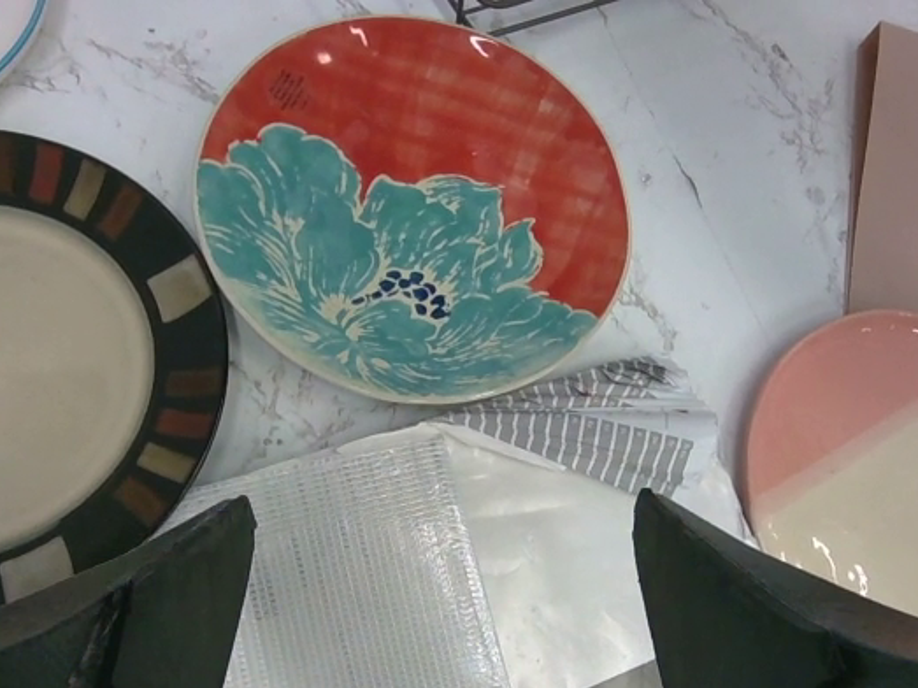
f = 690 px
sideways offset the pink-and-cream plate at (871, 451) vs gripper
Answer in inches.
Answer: right 9.1 in
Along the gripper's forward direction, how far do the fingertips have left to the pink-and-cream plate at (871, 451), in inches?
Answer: 5.6 in
